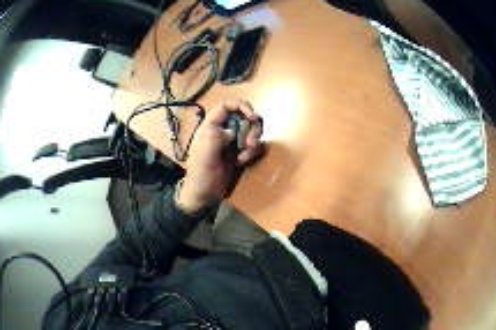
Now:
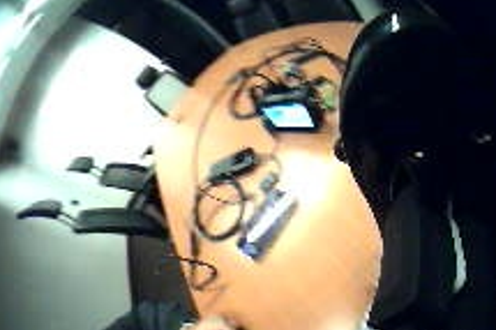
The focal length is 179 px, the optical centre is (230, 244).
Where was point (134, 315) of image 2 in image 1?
[121, 237]
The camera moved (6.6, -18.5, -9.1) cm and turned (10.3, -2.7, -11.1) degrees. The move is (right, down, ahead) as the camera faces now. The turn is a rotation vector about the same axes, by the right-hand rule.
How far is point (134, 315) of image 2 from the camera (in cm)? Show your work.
Match in image 1: (121, 237)
Lens distortion: too large to triangulate
Depth by eye ≈ 42.7 cm
